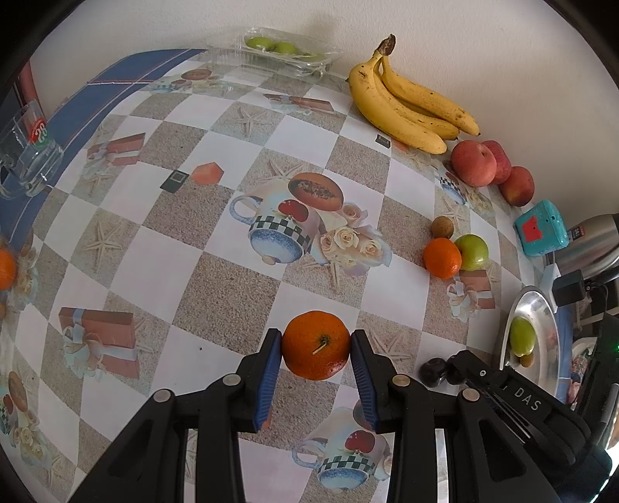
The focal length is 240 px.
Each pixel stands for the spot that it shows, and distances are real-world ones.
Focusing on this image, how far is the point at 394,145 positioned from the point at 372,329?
23.1 centimetres

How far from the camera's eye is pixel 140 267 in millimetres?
151

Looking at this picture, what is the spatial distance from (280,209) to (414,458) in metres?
0.190

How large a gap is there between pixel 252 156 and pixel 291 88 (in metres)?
0.162

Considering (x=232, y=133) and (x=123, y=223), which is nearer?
(x=123, y=223)

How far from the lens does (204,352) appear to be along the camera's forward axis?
0.484 feet

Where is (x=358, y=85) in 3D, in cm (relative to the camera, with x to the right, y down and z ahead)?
(5.8, -24.1, 23.3)

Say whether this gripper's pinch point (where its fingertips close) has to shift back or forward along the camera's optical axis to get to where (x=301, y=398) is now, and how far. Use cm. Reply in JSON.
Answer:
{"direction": "forward", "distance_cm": 2.3}

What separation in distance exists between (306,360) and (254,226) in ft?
0.392

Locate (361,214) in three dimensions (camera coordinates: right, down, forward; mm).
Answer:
(45, -53, 214)

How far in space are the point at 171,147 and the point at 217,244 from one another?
129 millimetres

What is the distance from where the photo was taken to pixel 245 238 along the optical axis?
18.1 centimetres

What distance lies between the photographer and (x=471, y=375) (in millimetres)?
142

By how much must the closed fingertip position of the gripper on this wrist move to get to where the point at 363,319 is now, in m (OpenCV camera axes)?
(0.040, 0.003, 0.054)

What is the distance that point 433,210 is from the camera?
24.1 cm

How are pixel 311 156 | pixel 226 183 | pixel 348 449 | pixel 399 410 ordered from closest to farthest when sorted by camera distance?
pixel 399 410, pixel 348 449, pixel 226 183, pixel 311 156

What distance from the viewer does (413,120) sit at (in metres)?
0.258

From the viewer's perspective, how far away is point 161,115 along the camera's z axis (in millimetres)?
192

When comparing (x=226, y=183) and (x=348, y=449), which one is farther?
(x=226, y=183)

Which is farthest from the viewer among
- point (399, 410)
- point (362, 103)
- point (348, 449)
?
point (362, 103)

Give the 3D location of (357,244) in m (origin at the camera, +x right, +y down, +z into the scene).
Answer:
(0.038, -0.024, 0.203)

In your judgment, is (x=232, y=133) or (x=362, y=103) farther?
(x=362, y=103)

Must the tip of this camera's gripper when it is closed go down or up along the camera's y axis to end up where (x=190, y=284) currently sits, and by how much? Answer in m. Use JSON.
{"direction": "up", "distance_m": 0.026}

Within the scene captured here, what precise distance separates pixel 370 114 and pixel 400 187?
4.39 inches

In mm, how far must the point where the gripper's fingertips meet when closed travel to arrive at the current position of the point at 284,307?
47

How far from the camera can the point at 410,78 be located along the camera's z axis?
273mm

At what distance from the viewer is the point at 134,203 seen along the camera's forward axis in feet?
0.536
